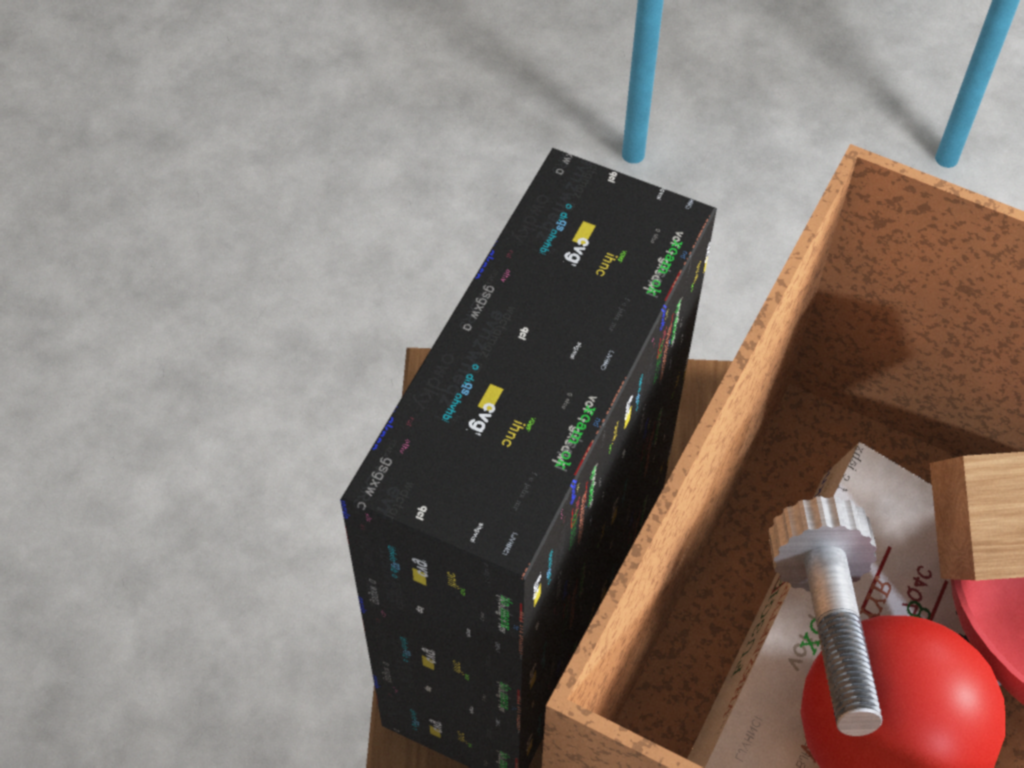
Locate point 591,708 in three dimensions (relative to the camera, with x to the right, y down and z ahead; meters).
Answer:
(0.028, 0.116, 0.560)

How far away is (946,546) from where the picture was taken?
1.969 ft

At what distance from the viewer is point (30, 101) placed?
193.4 cm

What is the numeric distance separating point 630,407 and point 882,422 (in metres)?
0.24

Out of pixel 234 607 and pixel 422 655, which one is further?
pixel 234 607

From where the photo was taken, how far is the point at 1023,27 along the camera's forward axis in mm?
2013

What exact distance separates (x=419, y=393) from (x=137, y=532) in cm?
118.1

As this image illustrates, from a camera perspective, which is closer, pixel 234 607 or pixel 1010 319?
pixel 1010 319

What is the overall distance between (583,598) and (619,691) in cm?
4.3

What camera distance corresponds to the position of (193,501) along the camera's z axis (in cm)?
164.1

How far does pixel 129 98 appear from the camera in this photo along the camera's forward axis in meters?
1.94

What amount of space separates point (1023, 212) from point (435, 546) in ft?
0.89

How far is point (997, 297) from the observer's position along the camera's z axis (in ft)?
2.07

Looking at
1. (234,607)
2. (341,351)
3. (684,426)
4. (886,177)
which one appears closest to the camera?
(886,177)

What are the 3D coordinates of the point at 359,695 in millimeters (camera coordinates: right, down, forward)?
(-149, 305, 1530)

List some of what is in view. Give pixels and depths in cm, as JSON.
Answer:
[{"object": "bolt", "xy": [827, 569], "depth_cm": 57.0}]

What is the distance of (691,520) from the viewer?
0.60 m

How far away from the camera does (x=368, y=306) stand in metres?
1.77
